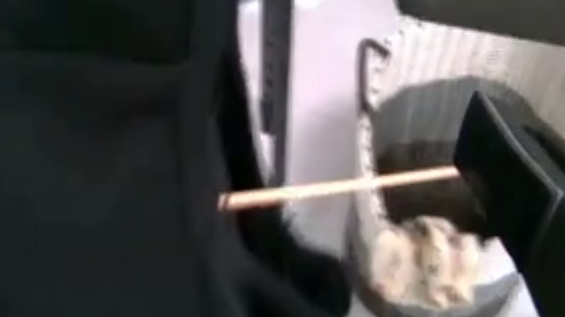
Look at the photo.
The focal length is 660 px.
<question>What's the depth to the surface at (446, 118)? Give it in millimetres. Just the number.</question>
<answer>1334</answer>
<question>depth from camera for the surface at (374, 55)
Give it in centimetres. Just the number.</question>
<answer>108.2</answer>
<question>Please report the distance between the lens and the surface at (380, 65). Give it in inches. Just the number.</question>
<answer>43.1</answer>
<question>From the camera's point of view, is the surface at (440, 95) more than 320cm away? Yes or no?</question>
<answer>No</answer>
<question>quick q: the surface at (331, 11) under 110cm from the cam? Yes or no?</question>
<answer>No</answer>
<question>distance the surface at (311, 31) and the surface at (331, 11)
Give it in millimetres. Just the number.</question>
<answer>102</answer>
